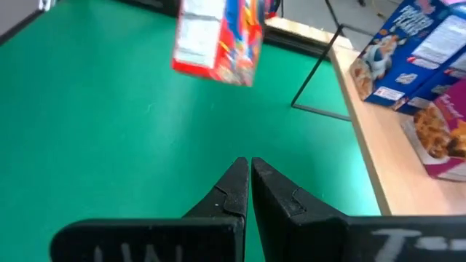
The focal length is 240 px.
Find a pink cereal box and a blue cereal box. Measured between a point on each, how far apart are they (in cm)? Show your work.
Pink cereal box: at (435, 127), depth ≈ 24.6 cm
Blue cereal box: at (419, 38), depth ≈ 23.5 cm
Difference across the image ≈ 9.3 cm
Depth difference = 24.6 - 23.5 = 1.1 cm
Distance = sqrt(difference across the image^2 + depth difference^2) = sqrt(9.3^2 + 1.1^2) = 9.4 cm
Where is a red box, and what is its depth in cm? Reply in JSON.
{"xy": [219, 31], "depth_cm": 16.9}
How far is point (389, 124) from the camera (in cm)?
28.5
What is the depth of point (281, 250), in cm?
6.4
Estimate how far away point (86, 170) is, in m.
0.305
